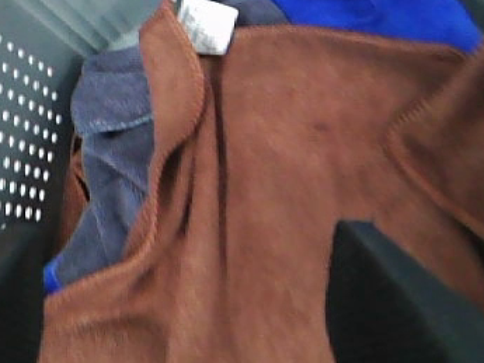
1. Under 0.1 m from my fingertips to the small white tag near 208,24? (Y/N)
N.
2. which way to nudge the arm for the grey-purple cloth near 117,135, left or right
I'd say left.
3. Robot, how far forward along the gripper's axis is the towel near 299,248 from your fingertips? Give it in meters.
Around 0.130 m forward.
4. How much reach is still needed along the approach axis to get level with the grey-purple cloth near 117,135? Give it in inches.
Roughly 7.8 in.
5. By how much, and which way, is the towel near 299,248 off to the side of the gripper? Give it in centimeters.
4.8 cm to the right, approximately.
